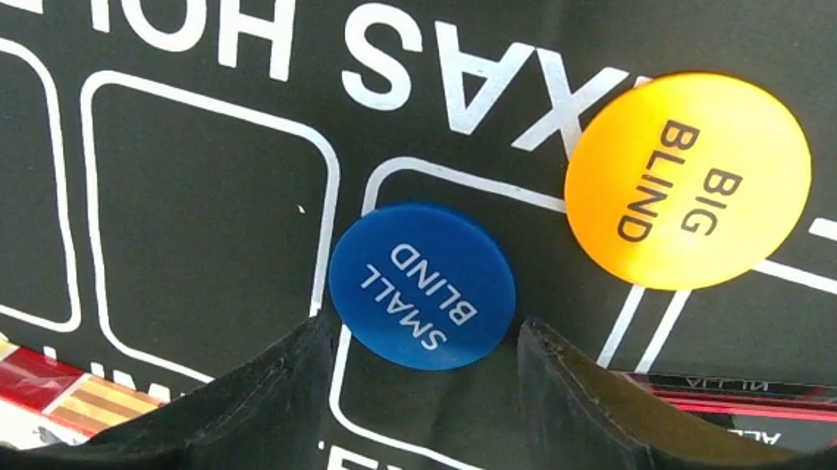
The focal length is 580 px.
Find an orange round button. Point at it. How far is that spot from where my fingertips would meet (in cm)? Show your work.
Where the fingertips would meet: pixel (422, 330), depth ≈ 14.9 cm
Orange round button: pixel (689, 174), depth ≈ 12.0 cm
Ahead = object depth - fingertip depth = 12.0 - 14.9 = -2.9 cm
Right of the fingertips ≈ 5.6 cm
Down from the fingertips ≈ -3.7 cm
Straight-line distance = sqrt(ahead^2 + right^2 + down^2) = sqrt((-2.9)^2 + 5.6^2 + (-3.7)^2) = 7.3 cm
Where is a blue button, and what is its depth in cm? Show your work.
Position in the image: (422, 284)
Opposite edges: (331, 286), (514, 286)
Apparent size = 514 - 331 = 183 px
Actual size ≈ 4.8 cm
Depth = focal length * actual size / apparent size = 580 * 4.8 / 183 = 15.2 cm
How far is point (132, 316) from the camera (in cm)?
18.0
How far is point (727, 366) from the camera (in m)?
0.14
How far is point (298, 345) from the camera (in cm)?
11.8
